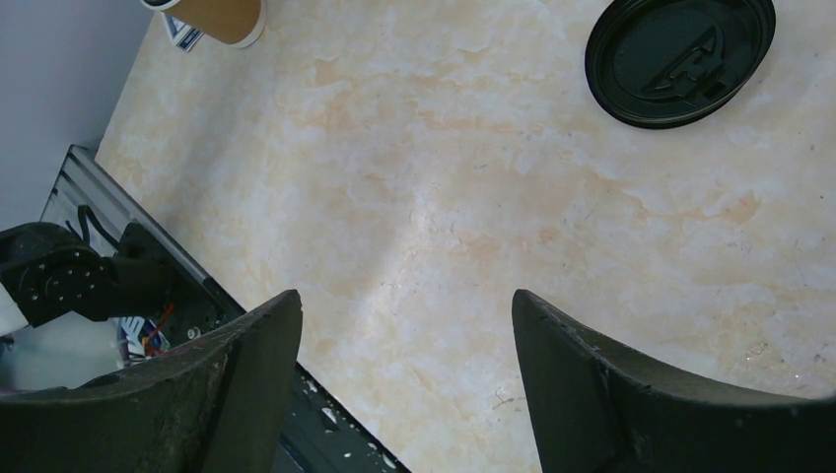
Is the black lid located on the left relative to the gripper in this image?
No

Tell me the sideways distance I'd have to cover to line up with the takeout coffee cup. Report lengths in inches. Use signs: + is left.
7.2

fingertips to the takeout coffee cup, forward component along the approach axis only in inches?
14.2

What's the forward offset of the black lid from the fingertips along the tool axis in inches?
6.7

